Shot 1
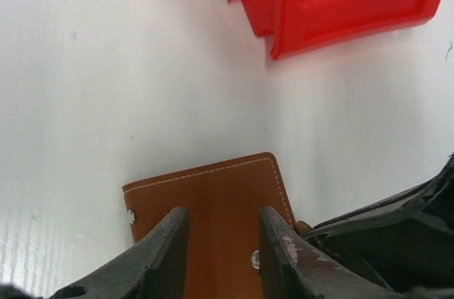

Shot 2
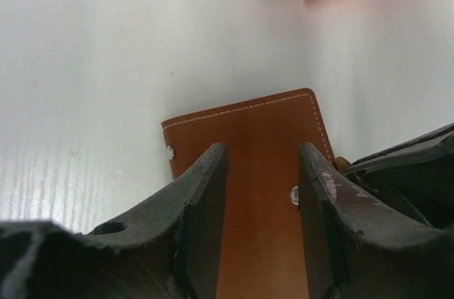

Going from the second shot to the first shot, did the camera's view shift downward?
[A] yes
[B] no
[B] no
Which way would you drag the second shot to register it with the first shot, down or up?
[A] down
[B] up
[A] down
